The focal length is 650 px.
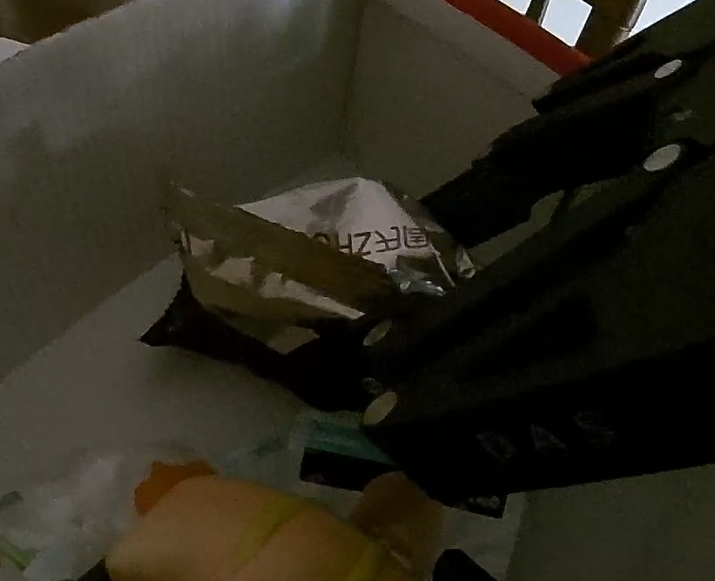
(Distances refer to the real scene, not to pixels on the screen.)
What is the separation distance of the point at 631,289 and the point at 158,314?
0.620 ft

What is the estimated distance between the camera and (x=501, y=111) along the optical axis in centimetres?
21.3

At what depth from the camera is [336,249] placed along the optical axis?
0.143m

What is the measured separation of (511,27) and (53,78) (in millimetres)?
134

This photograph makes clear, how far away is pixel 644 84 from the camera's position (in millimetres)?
126

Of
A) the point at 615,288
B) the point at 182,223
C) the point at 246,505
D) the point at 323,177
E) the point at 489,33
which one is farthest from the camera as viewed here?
the point at 323,177

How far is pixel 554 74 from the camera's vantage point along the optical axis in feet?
0.621

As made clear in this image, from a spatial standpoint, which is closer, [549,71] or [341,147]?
[549,71]

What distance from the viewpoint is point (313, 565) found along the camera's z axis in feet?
0.371

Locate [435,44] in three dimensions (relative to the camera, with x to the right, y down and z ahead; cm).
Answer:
(2.8, -8.6, 21.6)

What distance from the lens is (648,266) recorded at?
0.078 m

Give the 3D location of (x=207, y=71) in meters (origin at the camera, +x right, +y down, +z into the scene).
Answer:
(-0.045, -0.071, 0.197)

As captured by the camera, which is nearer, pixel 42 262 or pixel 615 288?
pixel 615 288

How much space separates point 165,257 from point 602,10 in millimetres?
496

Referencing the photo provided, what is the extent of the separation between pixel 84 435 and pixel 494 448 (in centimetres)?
15.9

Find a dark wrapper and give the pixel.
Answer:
[225,336]

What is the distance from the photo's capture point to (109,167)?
0.190 metres

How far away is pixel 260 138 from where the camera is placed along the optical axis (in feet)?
0.791
